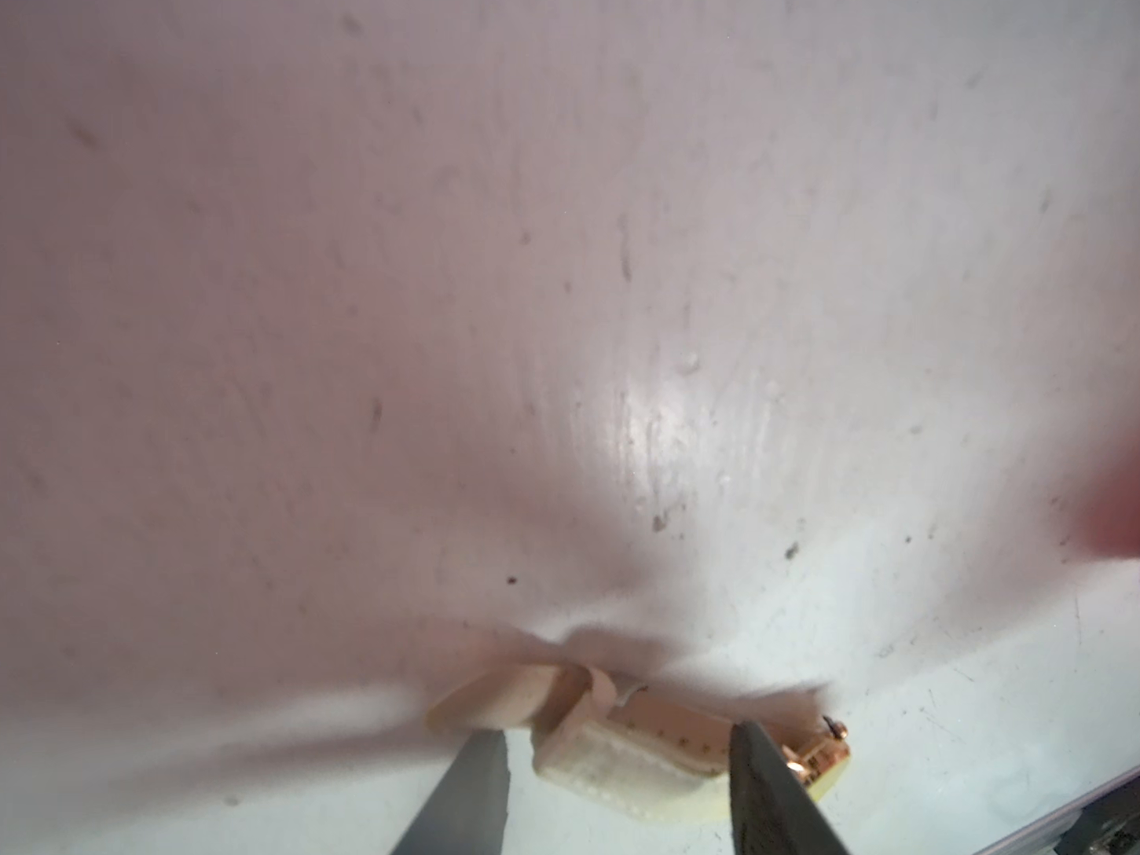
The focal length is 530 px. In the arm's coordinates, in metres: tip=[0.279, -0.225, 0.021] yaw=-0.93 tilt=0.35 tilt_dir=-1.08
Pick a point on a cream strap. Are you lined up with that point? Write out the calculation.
Cream strap: pixel (624, 752)
Spot straight below the gripper: (614, 751)
Gap right in the image: about 0.001 m
Gap up in the image: about 0.003 m
Image right, in the arm's axes = (cos(yaw), sin(yaw)) = (cos(-0.93), sin(-0.93)) = (0.598, -0.802)
Image up, in the arm's axes = (-sin(yaw), cos(yaw)) = (0.802, 0.598)
Move = gap right * image right + gap up * image up = 0.001 * (0.598, -0.802) + 0.003 * (0.802, 0.598) = (0.003, 0.001) m
New position = tip + move = (0.279, -0.225) + (0.003, 0.001) = (0.282, -0.224) m
Length of the move = sqrt(0.003^2 + 0.001^2) = 0.003 m
Lined up (within 0.02 m)? 0.003 < 0.02, so yes
